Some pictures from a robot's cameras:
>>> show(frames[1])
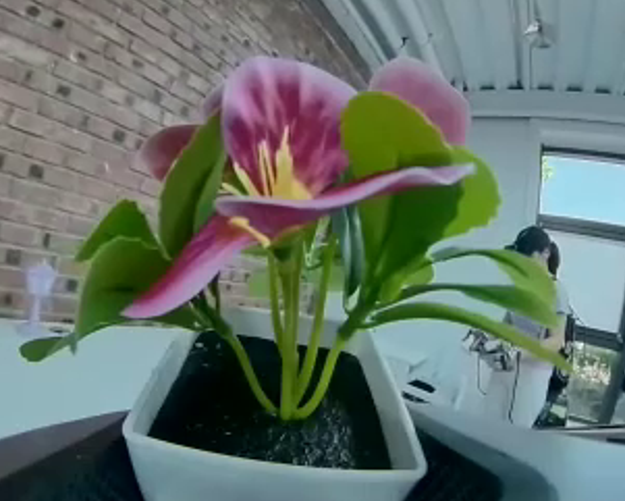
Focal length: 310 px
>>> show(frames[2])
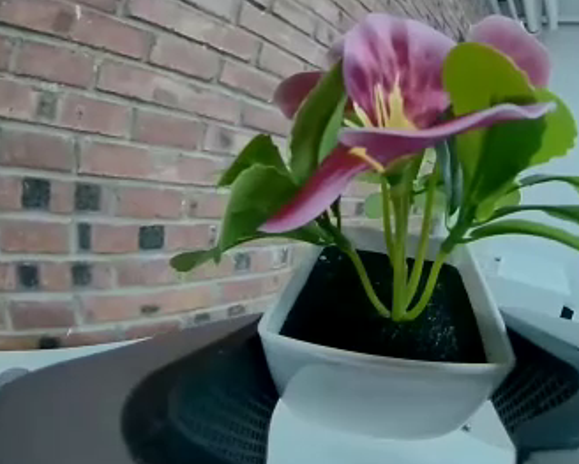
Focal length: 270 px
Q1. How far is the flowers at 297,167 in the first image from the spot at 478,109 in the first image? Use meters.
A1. 3.1 m

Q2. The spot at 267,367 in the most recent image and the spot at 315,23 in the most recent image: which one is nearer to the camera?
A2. the spot at 267,367 in the most recent image

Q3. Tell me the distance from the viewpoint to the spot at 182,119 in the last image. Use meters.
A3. 0.4 m

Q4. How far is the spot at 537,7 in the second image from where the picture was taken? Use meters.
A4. 0.9 m

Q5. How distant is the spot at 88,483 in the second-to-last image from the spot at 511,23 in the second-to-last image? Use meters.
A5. 2.7 m

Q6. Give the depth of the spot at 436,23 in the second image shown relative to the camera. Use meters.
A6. 0.8 m

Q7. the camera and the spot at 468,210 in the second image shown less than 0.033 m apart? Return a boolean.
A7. false

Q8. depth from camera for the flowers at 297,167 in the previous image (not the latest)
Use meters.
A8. 0.1 m

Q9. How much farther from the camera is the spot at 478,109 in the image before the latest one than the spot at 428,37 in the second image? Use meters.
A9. 2.4 m

